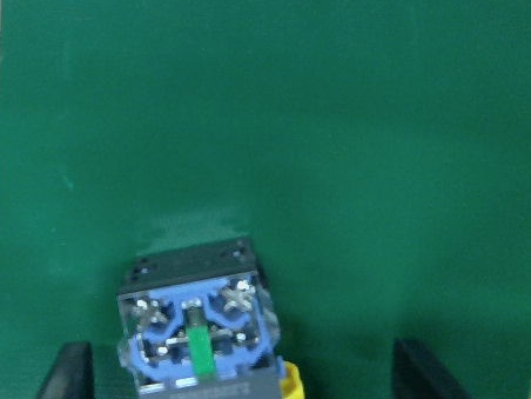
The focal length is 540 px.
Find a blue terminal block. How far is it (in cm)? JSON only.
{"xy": [195, 305], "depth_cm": 12.9}
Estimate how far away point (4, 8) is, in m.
0.136
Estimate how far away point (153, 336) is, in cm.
12.7
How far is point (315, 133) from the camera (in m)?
0.137
